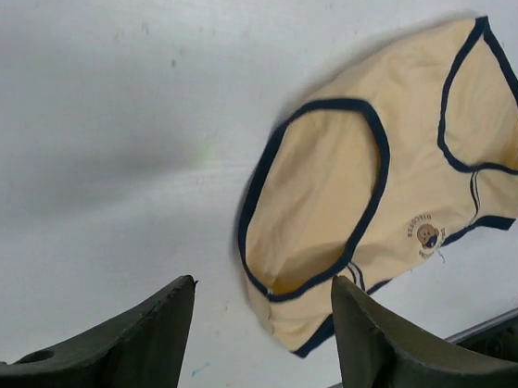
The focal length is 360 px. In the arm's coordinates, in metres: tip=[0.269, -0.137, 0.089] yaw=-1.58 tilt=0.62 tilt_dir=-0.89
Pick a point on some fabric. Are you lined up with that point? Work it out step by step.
Fabric: at (412, 152)
Where the gripper would land if lowered vertically: (201, 208)
Offset right in the picture ≈ 0.172 m
Offset up in the picture ≈ 0.011 m
Picture right, in the arm's axes = (cos(yaw), sin(yaw)) = (cos(-1.58), sin(-1.58)) = (-0.009, -1.000)
Picture up, in the arm's axes = (-sin(yaw), cos(yaw)) = (1.000, -0.009)
Move = offset right × picture right + offset up × picture up = 0.172 × (-0.009, -1.000) + 0.011 × (1.000, -0.009) = (0.009, -0.172) m
New position = tip + move = (0.269, -0.137) + (0.009, -0.172) = (0.278, -0.309) m
Distance to move = √(0.009² + (-0.172)²) = 0.172 m
Lined up (within 0.02 m)? 0.172 ≥ 0.02, so no
